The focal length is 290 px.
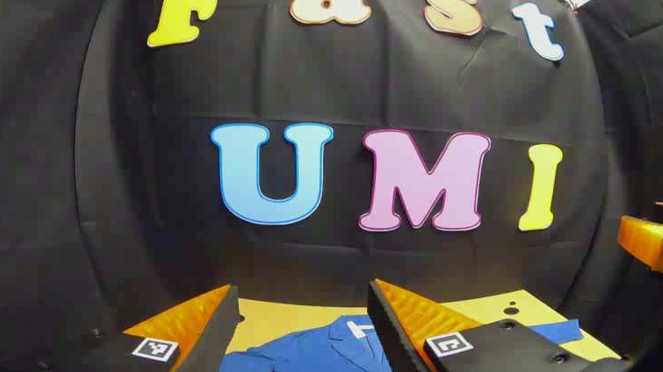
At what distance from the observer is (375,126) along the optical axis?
0.766 meters

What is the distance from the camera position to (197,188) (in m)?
0.785

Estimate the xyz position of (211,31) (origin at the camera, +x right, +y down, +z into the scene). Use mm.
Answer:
(-357, -533, 707)

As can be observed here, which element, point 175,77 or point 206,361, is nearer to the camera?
point 206,361

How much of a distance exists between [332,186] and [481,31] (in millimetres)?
745

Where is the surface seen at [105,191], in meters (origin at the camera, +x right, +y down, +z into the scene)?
(-0.686, 0.037, 0.690)

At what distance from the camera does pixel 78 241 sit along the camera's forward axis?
594 mm

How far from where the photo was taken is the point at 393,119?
2.493 ft

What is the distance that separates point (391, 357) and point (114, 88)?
1.026 m

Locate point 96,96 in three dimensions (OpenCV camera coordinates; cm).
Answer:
(-73.8, -30.8, 64.8)

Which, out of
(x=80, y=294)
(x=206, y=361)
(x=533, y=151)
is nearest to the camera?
(x=206, y=361)

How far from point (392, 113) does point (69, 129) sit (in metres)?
0.980

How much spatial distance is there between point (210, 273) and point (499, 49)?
1.235 metres

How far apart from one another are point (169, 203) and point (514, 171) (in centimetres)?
107.3

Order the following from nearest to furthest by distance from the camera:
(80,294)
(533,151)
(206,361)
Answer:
(206,361)
(80,294)
(533,151)

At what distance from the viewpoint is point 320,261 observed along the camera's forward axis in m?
0.825

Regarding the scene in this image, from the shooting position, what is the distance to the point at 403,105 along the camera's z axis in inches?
29.61

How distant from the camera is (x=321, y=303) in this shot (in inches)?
33.71

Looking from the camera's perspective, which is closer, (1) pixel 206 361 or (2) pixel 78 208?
(1) pixel 206 361

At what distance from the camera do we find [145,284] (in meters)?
0.773

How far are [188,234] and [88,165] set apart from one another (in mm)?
407

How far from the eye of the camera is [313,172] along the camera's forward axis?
777mm
